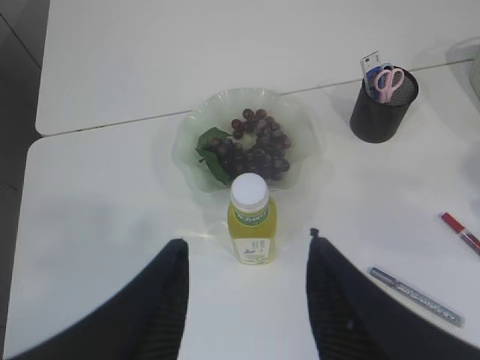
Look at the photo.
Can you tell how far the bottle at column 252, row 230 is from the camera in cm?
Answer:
43.4 centimeters
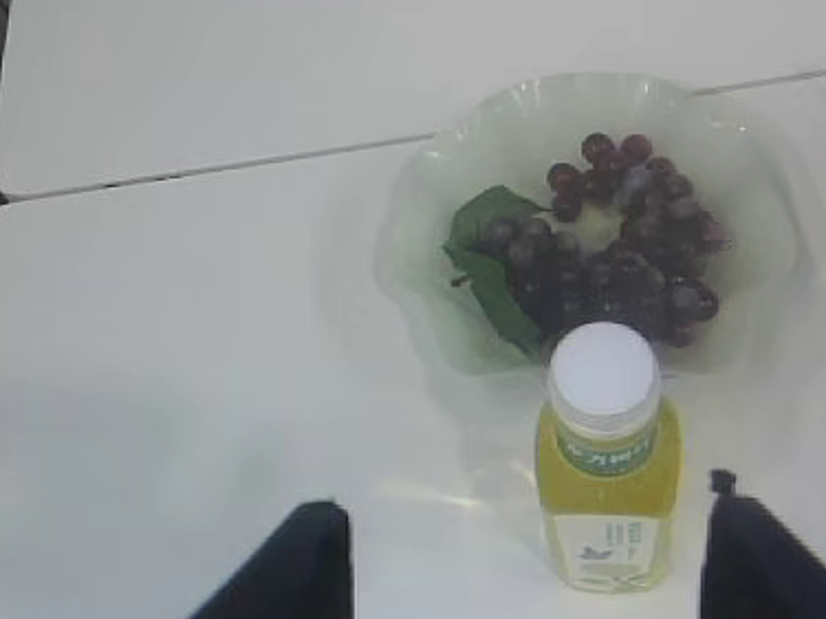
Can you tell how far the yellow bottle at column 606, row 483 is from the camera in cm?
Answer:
43.2 centimeters
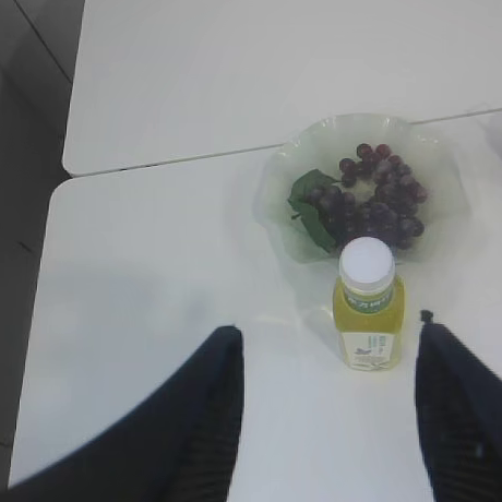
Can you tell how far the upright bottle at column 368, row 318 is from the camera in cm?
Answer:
43.3 centimeters
